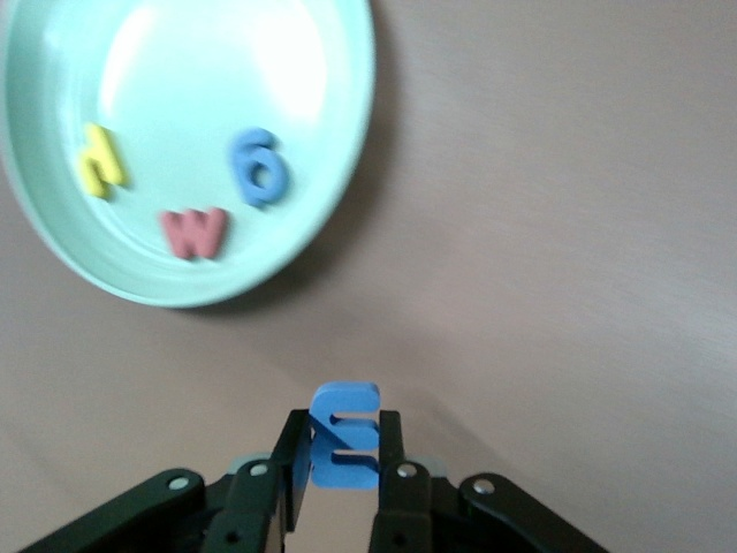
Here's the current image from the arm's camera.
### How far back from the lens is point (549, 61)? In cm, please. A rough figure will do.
18

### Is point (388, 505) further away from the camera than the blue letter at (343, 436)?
no

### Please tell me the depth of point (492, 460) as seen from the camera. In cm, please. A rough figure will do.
20

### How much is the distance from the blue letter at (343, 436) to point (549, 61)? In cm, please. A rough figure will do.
17

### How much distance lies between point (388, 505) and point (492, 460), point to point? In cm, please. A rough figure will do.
12

